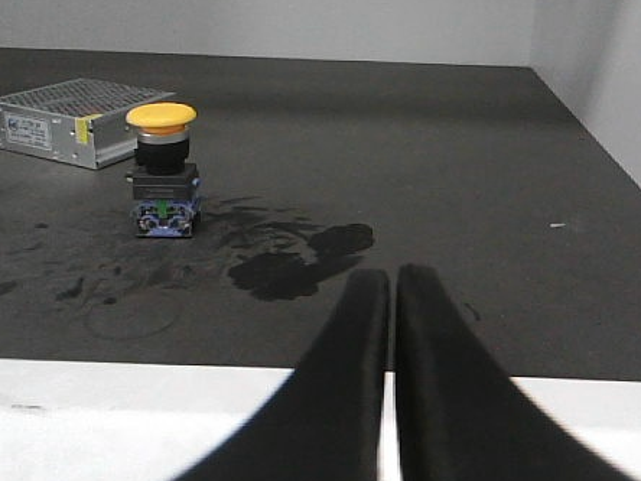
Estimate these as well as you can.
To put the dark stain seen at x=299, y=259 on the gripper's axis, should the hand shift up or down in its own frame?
Down.
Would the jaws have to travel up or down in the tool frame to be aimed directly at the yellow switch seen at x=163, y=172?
Down.
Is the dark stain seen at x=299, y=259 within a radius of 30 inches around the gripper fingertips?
Yes.
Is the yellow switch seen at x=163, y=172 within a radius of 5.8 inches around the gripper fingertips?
No.
